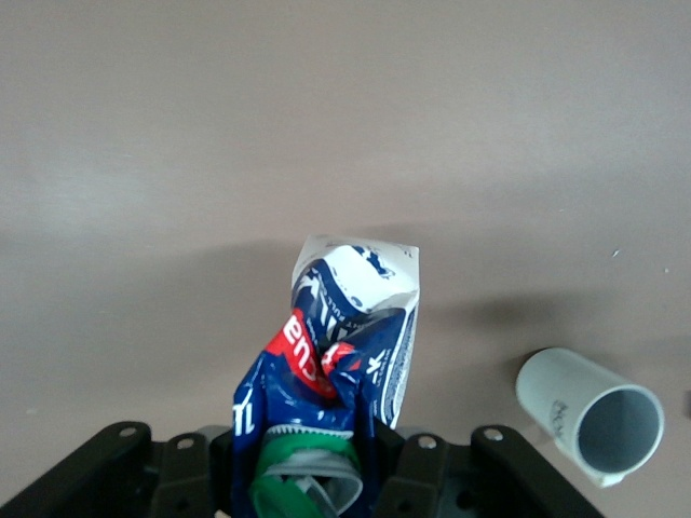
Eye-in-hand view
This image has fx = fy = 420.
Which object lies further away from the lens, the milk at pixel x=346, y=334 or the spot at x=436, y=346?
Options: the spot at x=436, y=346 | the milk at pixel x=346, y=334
the spot at x=436, y=346
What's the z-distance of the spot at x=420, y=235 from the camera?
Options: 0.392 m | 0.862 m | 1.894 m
0.392 m
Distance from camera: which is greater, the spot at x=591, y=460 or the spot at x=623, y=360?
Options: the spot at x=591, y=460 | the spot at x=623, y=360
the spot at x=623, y=360
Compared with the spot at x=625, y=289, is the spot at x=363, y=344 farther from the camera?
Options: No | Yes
No
